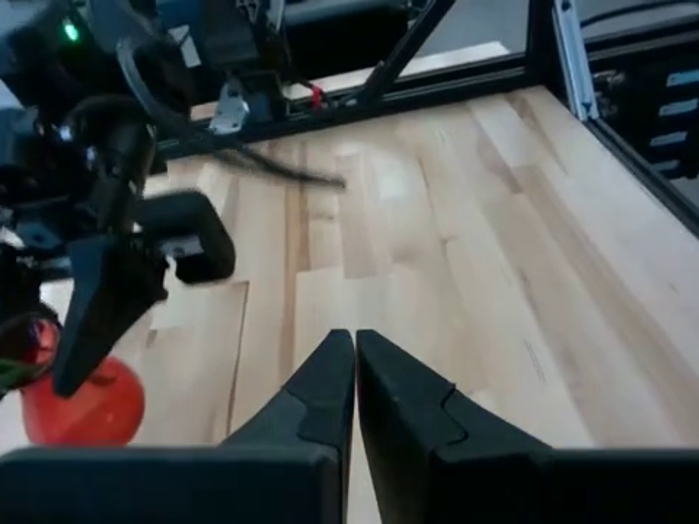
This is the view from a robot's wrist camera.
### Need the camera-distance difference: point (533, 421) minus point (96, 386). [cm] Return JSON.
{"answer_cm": 5.8}

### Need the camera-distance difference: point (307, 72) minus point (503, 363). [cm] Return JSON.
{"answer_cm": 55.7}

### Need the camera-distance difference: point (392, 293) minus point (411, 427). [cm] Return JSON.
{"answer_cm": 32.1}

